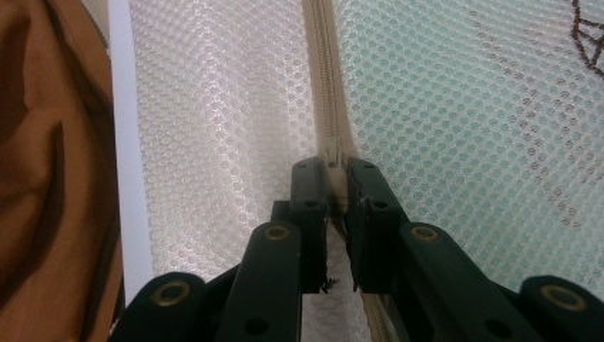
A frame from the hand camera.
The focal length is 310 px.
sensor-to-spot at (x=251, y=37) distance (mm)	133
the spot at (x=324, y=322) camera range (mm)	90
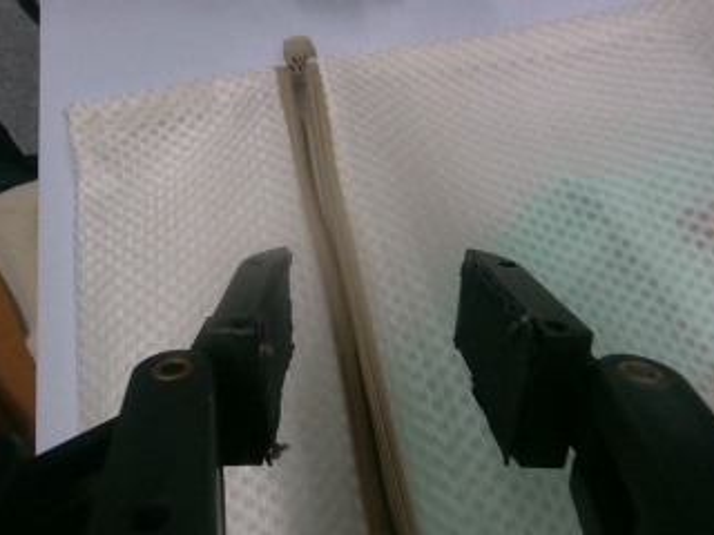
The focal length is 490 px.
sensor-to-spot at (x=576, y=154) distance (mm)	164
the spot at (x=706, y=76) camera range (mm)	170
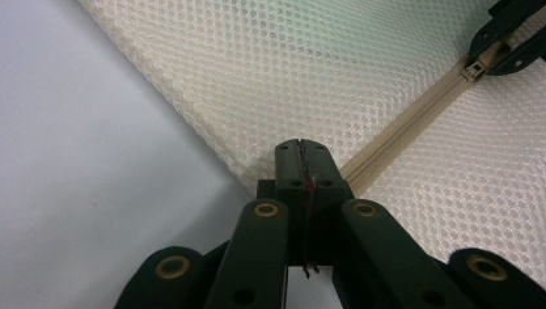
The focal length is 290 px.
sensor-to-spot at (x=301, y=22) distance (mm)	143
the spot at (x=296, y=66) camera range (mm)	135
